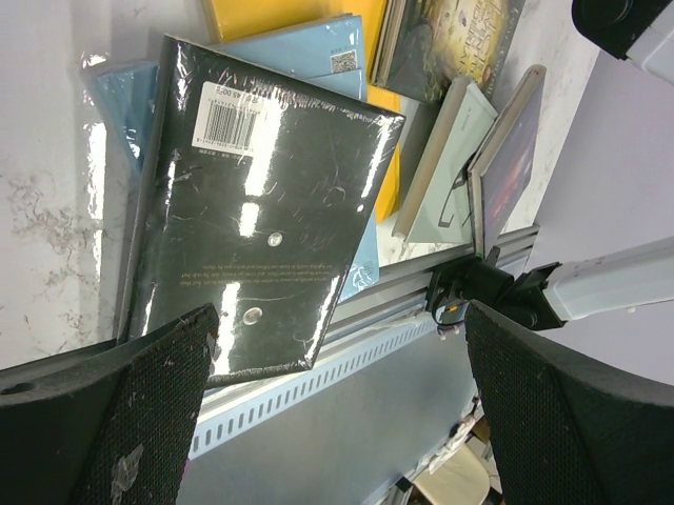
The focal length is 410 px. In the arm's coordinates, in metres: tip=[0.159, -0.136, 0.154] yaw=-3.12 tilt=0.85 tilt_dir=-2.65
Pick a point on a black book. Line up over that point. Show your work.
Black book: at (268, 163)
Spot straight below the gripper: (189, 214)
Offset right in the image ≈ 0.046 m
Offset up in the image ≈ 0.019 m
Image right, in the arm's axes = (cos(yaw), sin(yaw)) = (cos(-3.12), sin(-3.12)) = (-1.000, -0.022)
Image up, in the arm's axes = (-sin(yaw), cos(yaw)) = (0.022, -1.000)
Move = offset right × image right + offset up × image up = 0.046 × (-1.000, -0.022) + 0.019 × (0.022, -1.000) = (-0.046, -0.020) m
Target = tip + move = (0.159, -0.136) + (-0.046, -0.020) = (0.113, -0.156) m
Length of the move = √((-0.046)² + (-0.020)²) = 0.050 m
Lined up before moving (within 0.02 m)? 0.050 ≥ 0.02, so no
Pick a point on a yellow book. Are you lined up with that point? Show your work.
Yellow book: at (235, 20)
Spot straight below the gripper: (189, 214)
Offset right in the image ≈ 0.055 m
Offset up in the image ≈ 0.089 m
Image right, in the arm's axes = (cos(yaw), sin(yaw)) = (cos(-3.12), sin(-3.12)) = (-1.000, -0.022)
Image up, in the arm's axes = (-sin(yaw), cos(yaw)) = (0.022, -1.000)
Move = offset right × image right + offset up × image up = 0.055 × (-1.000, -0.022) + 0.089 × (0.022, -1.000) = (-0.053, -0.090) m
Target = tip + move = (0.159, -0.136) + (-0.053, -0.090) = (0.106, -0.226) m
Length of the move = √((-0.053)² + (-0.090)²) = 0.104 m
Lined up (within 0.02 m)? 0.104 ≥ 0.02, so no
